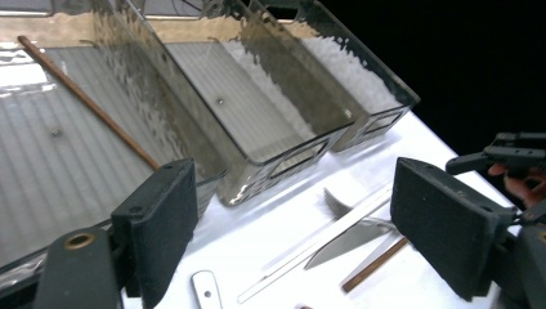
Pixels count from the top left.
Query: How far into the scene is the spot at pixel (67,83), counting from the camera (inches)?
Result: Approximately 10.8 in.
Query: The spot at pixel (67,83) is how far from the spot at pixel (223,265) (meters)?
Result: Around 0.234 m, point to point.
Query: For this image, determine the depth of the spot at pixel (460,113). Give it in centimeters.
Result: The depth is 87.0 cm.
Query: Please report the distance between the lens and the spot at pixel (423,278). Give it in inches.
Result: Maybe 12.3 in.
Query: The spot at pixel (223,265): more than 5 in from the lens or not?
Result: yes
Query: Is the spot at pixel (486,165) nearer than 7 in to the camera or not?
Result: no
